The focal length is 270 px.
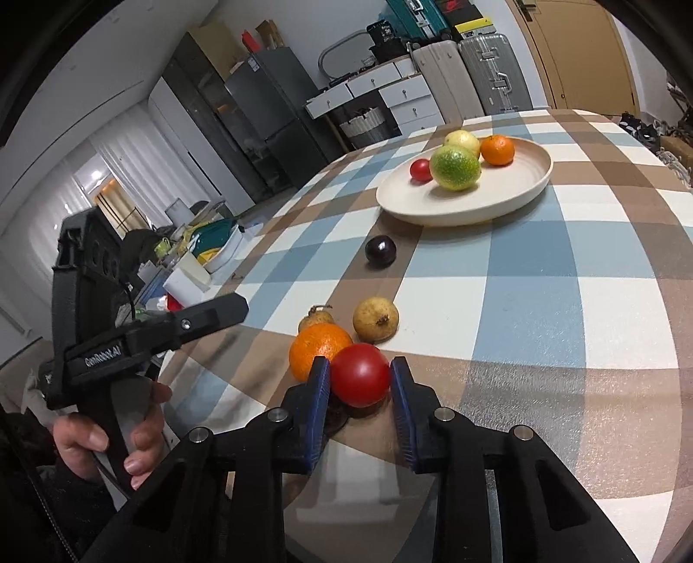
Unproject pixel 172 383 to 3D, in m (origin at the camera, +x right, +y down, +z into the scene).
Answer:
(-0.253, 0.113, 0.283)

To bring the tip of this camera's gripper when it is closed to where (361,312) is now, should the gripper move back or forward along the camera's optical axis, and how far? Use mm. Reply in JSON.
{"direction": "forward", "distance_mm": 43}

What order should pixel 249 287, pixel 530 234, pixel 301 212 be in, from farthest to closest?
pixel 301 212, pixel 249 287, pixel 530 234

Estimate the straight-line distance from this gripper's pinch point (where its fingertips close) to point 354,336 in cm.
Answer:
6.8

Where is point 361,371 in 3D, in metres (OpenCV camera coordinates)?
(0.001, 0.031, 0.111)

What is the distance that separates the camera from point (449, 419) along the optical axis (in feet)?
0.231

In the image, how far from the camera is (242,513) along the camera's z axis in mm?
39

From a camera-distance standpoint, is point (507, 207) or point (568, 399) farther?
point (507, 207)

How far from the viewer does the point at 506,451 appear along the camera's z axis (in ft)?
0.197

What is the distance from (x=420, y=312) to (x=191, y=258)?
83.7 centimetres

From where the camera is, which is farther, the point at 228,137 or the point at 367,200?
the point at 228,137

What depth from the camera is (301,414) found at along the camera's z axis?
0.078 metres

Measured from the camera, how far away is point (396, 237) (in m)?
0.262

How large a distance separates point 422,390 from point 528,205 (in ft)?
0.700

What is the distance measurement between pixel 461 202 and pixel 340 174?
37.2 cm

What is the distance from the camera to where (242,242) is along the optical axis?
3.115 feet

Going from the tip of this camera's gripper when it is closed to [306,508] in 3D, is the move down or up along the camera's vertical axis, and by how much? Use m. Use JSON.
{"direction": "down", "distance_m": 0.085}

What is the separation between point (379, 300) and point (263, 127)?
2.749 meters

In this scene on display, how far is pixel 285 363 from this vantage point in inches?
8.34

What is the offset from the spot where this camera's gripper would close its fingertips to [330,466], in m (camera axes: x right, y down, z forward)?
(-0.018, 0.061, 0.004)

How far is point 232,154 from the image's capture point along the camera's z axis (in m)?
2.601

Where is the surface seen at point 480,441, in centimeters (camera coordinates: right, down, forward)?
(3.3, 3.9, 6.1)

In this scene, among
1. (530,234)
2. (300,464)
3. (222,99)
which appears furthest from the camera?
(222,99)

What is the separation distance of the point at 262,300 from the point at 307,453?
0.879ft

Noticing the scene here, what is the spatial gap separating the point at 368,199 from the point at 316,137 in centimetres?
219.7

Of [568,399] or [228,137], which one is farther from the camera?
[228,137]

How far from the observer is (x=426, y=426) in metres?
0.072
